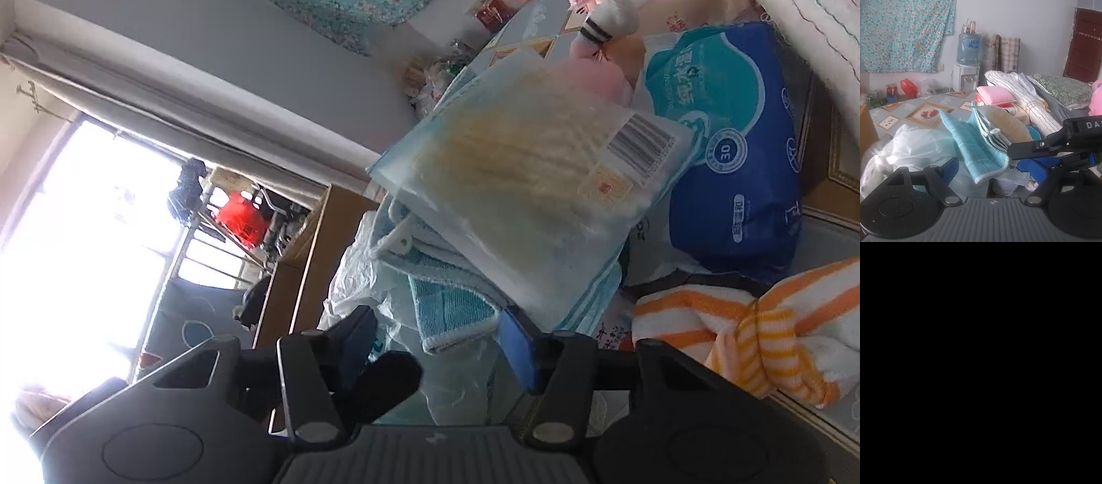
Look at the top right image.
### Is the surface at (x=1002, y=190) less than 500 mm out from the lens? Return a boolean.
True

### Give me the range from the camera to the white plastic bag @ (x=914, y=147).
158 mm.

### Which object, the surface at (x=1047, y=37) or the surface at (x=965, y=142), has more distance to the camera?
The surface at (x=1047, y=37).

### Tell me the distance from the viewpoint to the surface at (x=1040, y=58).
1897 mm.

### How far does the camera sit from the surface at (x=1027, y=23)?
1509 mm.

